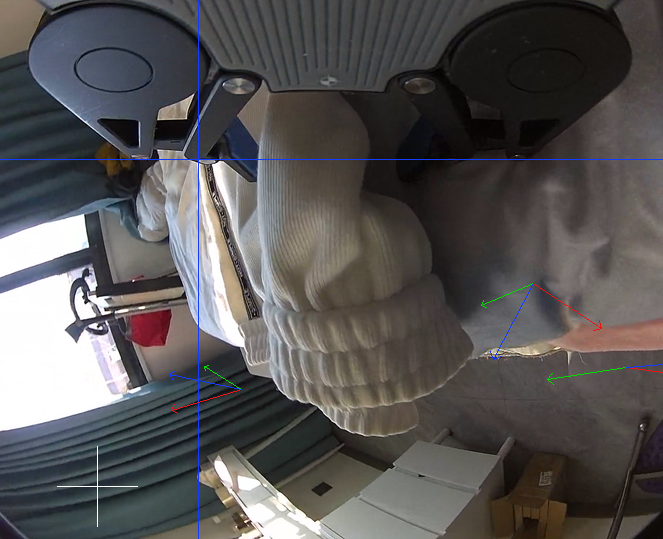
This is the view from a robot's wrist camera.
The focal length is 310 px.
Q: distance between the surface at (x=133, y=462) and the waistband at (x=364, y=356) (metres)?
1.799 m
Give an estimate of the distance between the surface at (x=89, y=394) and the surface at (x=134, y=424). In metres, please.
0.373 m
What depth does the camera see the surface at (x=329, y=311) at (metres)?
0.102 m
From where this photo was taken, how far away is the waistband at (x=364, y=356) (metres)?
0.101 m
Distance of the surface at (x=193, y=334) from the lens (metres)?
1.546 m
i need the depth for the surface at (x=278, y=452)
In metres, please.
1.512 m
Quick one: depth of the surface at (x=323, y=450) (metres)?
1.641 m
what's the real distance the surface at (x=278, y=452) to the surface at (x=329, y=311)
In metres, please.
1.843 m
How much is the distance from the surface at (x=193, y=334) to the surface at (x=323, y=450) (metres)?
1.054 m
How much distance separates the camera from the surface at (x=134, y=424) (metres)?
1.167 m
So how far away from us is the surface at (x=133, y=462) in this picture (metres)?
1.099 m
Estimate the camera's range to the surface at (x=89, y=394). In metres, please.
1.217 m
